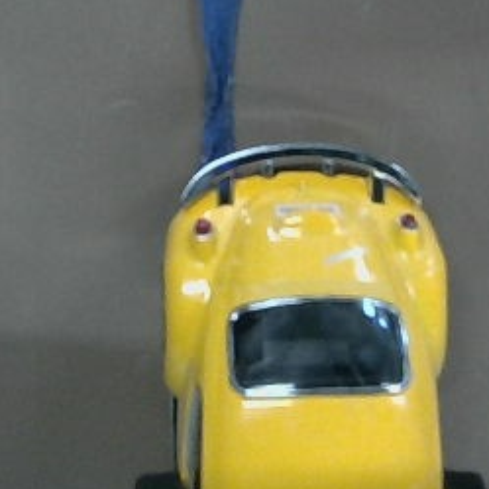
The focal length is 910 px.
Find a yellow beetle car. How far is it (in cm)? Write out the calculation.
Position in the image: (303, 250)
Edge pixels: (175, 407), (436, 407)
Size in pixels = 436 - 175 = 261 px
Real size ≈ 4.1 cm
Depth = focal length * real size / size in pixels = 910 * 4.1 / 261 = 14.3 cm
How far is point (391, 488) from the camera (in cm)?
13.3
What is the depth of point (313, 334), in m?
0.135
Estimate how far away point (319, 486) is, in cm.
13.1
